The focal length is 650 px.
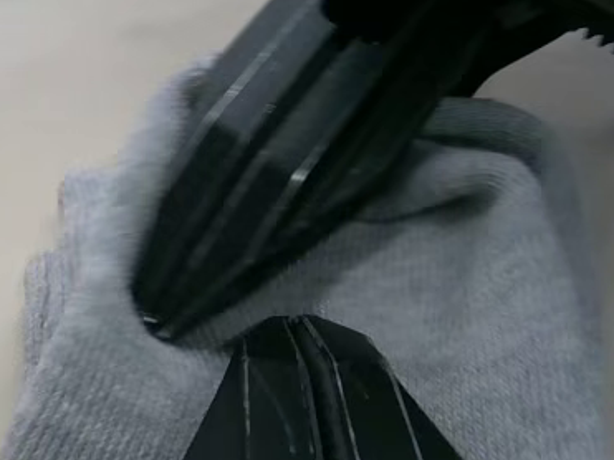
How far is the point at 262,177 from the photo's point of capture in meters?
0.101

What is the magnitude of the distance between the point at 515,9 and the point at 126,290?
3.16 inches

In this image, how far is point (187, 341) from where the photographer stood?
8.9cm

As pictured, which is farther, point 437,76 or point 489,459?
point 437,76

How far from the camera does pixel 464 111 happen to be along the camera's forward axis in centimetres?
13.0

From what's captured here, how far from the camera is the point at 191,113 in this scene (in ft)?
0.350

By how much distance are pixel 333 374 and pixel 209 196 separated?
0.125 ft

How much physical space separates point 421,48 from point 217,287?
53 mm

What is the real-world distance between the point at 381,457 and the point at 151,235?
1.97 inches

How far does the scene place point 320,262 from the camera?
11.5 cm

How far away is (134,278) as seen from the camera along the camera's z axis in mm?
93

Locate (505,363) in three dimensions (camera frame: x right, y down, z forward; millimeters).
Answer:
(26, 18, 90)

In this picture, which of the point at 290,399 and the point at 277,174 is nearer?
the point at 290,399

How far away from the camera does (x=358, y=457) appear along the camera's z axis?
6.4 centimetres

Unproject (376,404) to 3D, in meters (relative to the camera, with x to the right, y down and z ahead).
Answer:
(0.007, 0.019, 0.070)

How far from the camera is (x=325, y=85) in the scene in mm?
108
